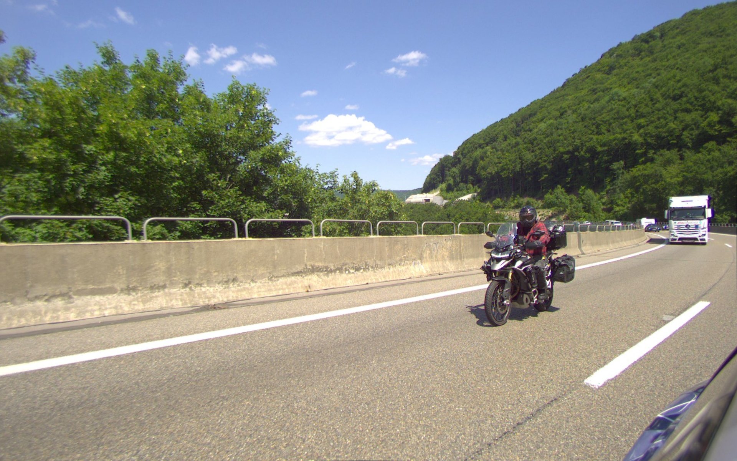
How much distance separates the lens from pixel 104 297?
6.17 meters

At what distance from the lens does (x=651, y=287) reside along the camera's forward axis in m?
9.21

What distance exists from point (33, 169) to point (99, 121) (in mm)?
1956

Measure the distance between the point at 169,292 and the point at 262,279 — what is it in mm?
1787

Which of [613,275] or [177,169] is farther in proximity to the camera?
[177,169]

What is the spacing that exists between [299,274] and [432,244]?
4.71 m

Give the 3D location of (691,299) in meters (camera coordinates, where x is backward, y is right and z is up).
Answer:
(-7.63, 6.56, -1.42)

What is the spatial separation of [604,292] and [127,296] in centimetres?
952

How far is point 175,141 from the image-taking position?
13.2 meters

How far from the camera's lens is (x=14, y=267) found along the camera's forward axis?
18.2 feet

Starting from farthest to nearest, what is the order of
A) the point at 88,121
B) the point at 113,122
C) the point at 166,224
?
1. the point at 166,224
2. the point at 88,121
3. the point at 113,122

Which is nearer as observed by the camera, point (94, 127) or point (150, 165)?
point (94, 127)

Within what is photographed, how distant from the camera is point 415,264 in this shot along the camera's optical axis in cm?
1104

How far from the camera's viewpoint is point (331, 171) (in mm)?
17226

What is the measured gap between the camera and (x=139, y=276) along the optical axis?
6.54 metres

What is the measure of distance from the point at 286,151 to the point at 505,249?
11822 millimetres

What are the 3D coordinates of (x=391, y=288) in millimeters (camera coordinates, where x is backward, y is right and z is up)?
(-8996, 657, -1408)

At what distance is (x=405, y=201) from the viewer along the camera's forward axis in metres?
17.6

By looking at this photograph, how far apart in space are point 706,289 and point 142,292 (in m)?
11.9

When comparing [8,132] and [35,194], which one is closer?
[35,194]

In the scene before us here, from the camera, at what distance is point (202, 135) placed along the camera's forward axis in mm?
13006

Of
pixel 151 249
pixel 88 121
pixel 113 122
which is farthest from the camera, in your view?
pixel 88 121

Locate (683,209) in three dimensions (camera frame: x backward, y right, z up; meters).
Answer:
(-32.70, 27.41, 1.36)
